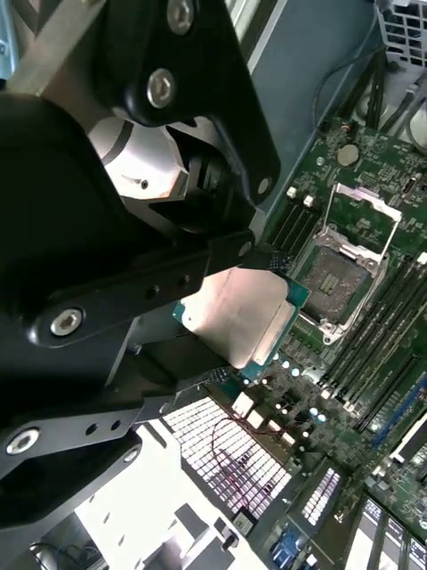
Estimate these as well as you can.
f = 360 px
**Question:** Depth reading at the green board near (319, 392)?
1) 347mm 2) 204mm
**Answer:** 1

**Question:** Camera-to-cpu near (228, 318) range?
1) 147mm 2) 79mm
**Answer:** 1

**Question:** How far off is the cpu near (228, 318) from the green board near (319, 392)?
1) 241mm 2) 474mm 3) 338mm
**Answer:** 1

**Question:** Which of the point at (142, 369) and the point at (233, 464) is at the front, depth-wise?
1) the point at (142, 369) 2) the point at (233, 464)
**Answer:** 1

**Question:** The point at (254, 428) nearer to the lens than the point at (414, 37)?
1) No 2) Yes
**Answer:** 1

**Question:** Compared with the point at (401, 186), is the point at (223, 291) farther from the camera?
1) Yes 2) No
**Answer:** 2

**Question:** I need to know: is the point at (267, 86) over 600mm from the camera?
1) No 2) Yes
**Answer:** 1

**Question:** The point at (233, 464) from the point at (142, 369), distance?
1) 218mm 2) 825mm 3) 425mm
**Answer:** 1

